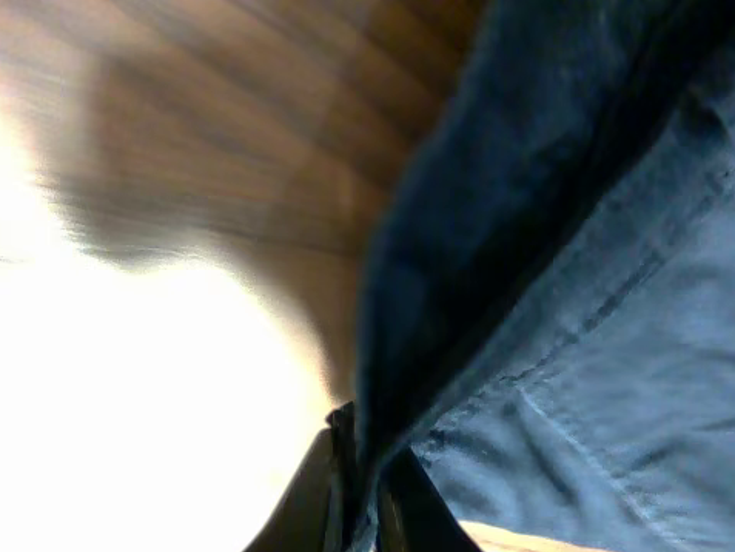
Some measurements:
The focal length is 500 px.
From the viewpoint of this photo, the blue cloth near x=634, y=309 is 132 mm away.
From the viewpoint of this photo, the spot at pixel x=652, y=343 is 140 mm away.
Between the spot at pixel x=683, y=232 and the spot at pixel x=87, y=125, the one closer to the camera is the spot at pixel x=87, y=125.
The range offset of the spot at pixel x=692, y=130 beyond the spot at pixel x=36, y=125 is 36 mm.
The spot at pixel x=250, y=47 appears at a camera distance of 76 mm.
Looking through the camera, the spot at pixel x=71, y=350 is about 95 mm away.
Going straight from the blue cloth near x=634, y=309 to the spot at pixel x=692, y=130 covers 46 mm.
